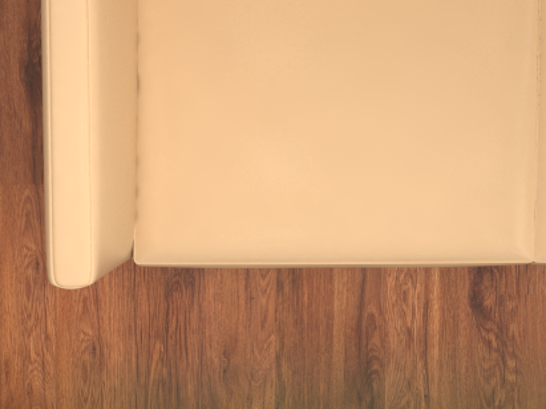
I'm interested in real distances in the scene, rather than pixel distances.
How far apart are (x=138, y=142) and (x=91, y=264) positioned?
44 cm

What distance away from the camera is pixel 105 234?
1881 millimetres

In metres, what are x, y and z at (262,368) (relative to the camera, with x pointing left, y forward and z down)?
(0.02, 2.65, 0.37)

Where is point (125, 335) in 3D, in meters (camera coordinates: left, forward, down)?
(0.33, 2.62, 0.30)

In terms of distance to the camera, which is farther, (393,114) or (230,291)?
(230,291)

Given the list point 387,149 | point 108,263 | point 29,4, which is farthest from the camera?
point 29,4

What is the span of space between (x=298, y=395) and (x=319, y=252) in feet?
1.81

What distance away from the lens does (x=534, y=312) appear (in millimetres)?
2697

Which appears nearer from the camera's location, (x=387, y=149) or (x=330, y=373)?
(x=387, y=149)

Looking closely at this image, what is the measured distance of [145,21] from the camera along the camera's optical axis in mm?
2203

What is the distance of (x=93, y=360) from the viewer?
2615 millimetres

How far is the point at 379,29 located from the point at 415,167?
26cm

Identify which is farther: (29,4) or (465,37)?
(29,4)

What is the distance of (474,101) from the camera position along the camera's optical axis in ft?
7.36

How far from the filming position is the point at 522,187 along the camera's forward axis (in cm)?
227

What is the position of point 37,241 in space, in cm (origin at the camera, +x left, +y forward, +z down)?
(53, 259, 8)

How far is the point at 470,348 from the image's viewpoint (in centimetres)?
269

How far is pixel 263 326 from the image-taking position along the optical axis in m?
2.65

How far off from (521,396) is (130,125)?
45.7 inches

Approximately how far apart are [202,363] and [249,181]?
602mm

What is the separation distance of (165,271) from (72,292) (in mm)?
215

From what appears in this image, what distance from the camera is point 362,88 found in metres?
2.22

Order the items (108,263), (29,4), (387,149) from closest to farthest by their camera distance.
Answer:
(108,263), (387,149), (29,4)
